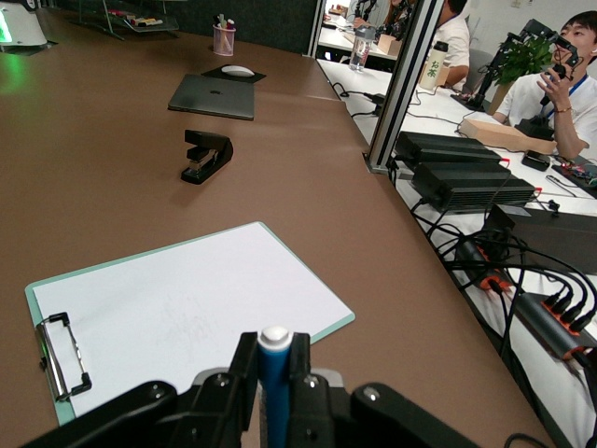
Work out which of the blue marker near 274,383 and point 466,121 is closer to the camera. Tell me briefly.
The blue marker near 274,383 is closest.
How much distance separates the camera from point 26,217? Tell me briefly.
Looks like 0.479m.
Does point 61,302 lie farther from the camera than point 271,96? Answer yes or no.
No
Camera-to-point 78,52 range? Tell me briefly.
The depth is 1.133m.
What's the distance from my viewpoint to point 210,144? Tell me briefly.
Roughly 0.625m.
